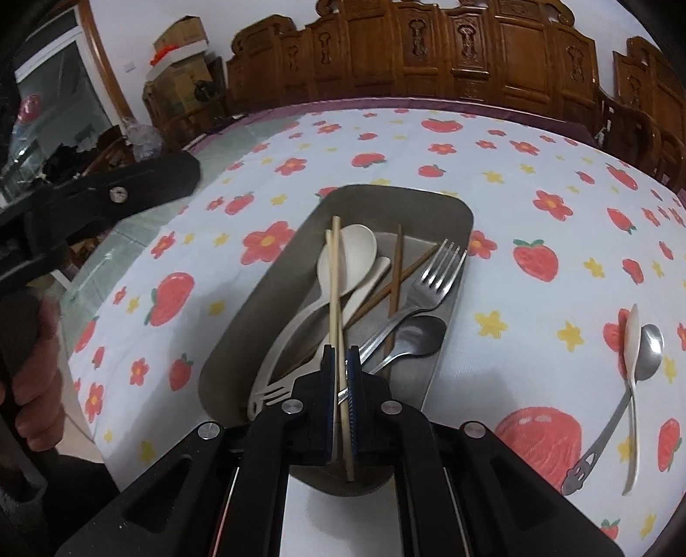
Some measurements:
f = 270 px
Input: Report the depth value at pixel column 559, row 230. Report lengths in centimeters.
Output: 21.2 cm
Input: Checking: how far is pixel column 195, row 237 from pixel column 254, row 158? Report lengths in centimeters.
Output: 24.0 cm
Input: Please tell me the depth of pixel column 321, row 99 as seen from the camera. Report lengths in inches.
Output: 47.0 in
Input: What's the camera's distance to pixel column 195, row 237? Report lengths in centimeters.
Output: 34.0 cm
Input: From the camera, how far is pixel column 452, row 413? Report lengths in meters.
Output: 0.143 m
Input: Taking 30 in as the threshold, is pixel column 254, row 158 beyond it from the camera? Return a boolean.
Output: false
